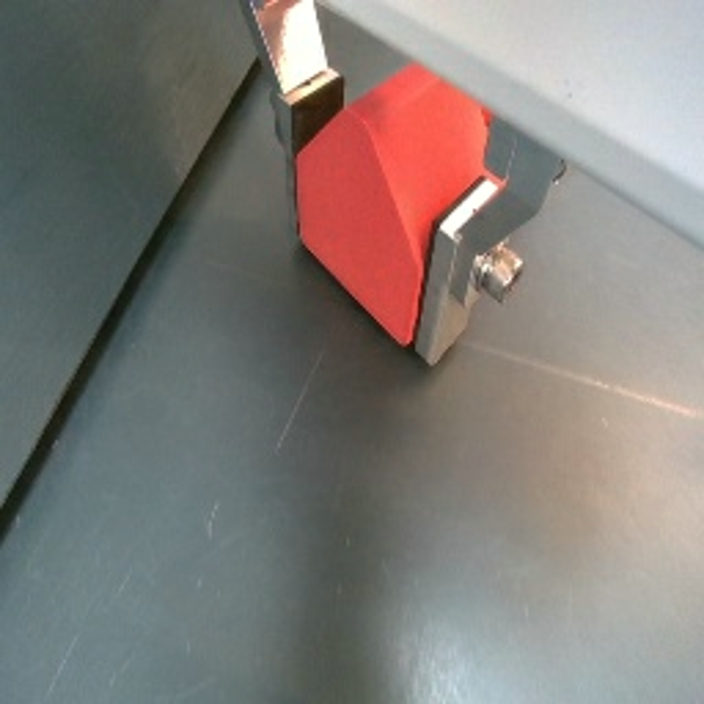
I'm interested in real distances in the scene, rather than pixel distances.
How far is the spot at pixel column 485, row 609 located from the spot at pixel column 64, row 188? Tell me briefly.
Roughly 15.6 cm in a straight line.

Estimate how far the spot at pixel column 633, row 372 lies from the spot at pixel column 224, row 680 in the physical scene. Tell me briefly.
Around 14.2 cm, point to point.

What's the depth of the spot at pixel column 248, row 666 in this frame? Tell me briefly.
Approximately 10.6 cm.

Work out how far the spot at pixel column 303, row 72 is from the spot at pixel column 534, row 314. Tell me briefly.
Best guess: 9.9 cm.

What's the depth to the spot at pixel column 633, row 372? Use a full sentence.
The spot at pixel column 633, row 372 sits about 14.1 cm away.

